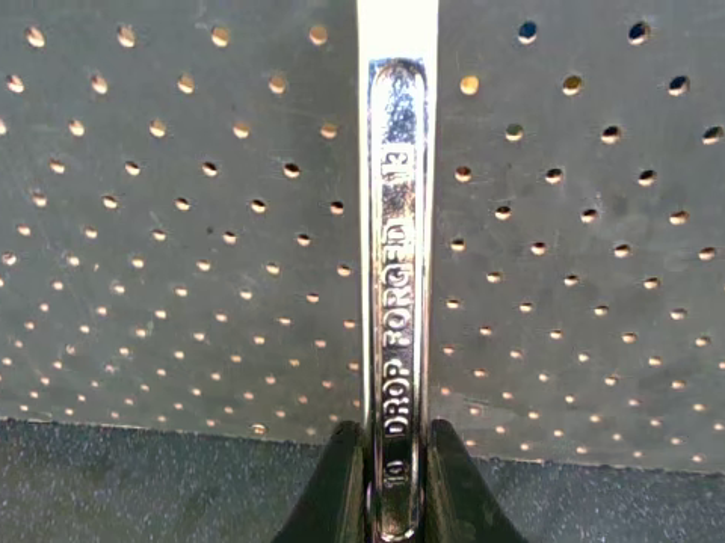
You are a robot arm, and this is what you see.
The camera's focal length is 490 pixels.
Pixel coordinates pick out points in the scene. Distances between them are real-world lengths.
<question>Kindly provide the distance between the spot at pixel 514,168 and the spot at pixel 657,507. Roughly is fine.</question>
<answer>18 cm</answer>
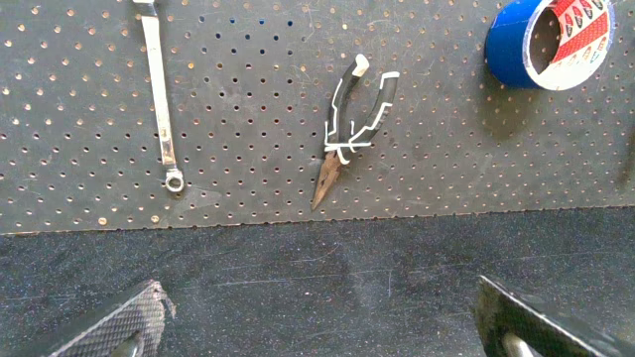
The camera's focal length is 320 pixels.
<question>Kindly provide the distance between the spot at pixel 281,23 and the spot at pixel 322,188. Roughly is fine.</question>
<answer>17 cm</answer>
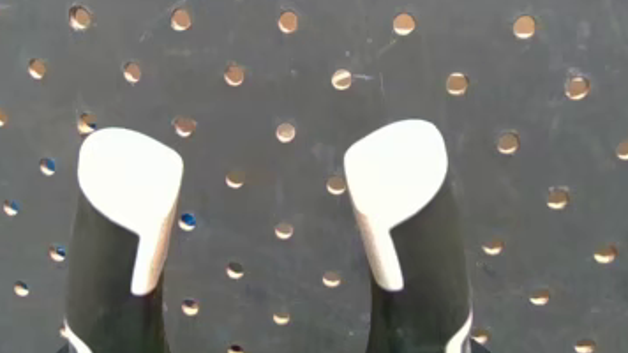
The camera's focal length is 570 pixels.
<question>Kindly provide the distance between the spot at pixel 330,76 and the spot at pixel 561,115. Roughly is fine.</question>
<answer>5 cm</answer>
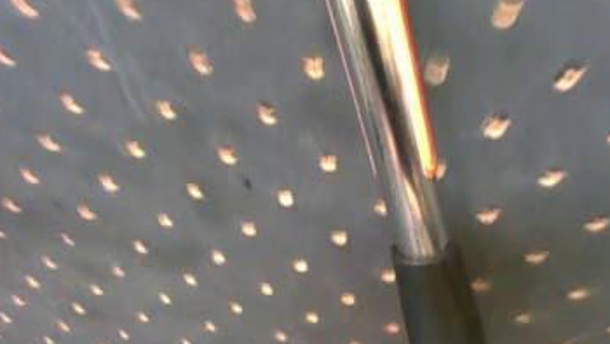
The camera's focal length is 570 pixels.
<question>Kindly provide the distance between the spot at pixel 63,107 and the spot at pixel 352,144. Roughly is fine.</question>
<answer>8 cm</answer>
